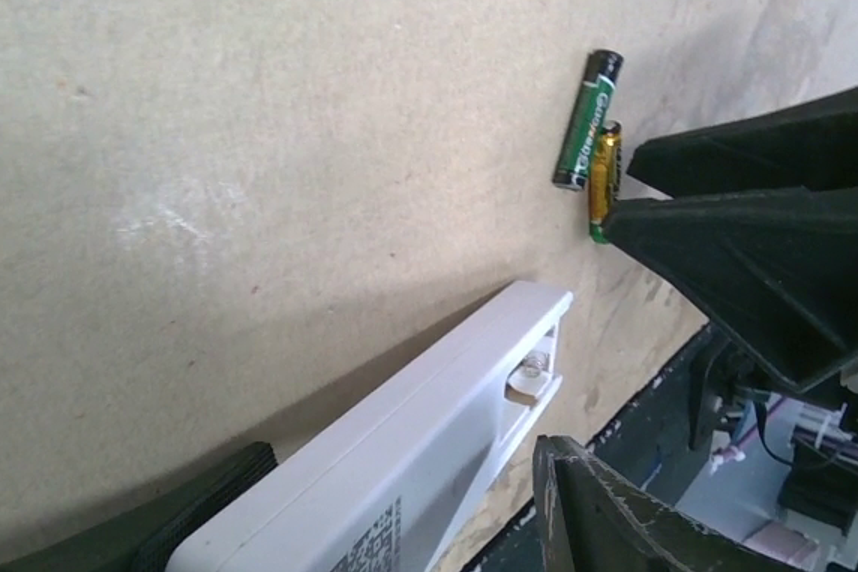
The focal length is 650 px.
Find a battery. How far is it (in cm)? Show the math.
Pixel: (569, 177)
Opposite edges: (566, 189), (607, 52)
Size in pixels = √((607 - 566)² + (189 - 52)²) = 143 px
Real size ≈ 4.3 cm
Depth = focal length × real size / size in pixels = 650 × 4.3 / 143 = 19.5 cm
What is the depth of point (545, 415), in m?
0.258
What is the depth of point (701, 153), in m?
0.220
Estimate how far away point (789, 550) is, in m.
0.748
